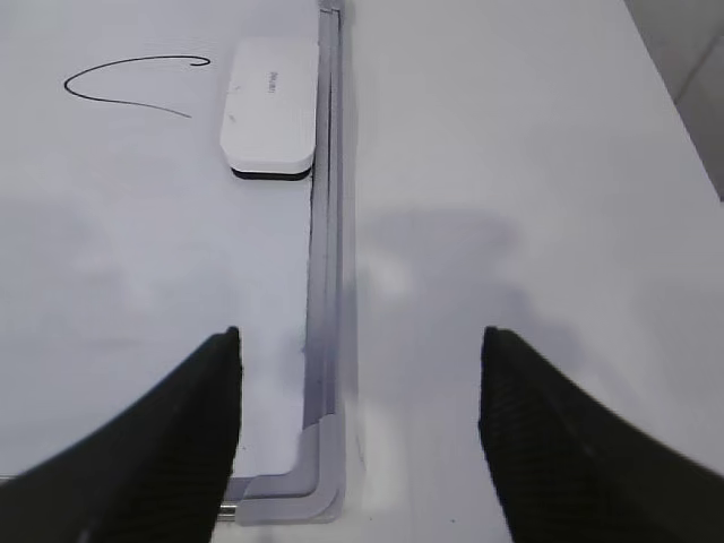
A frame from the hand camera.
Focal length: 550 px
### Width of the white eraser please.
About 6.0 centimetres, judging by the image.

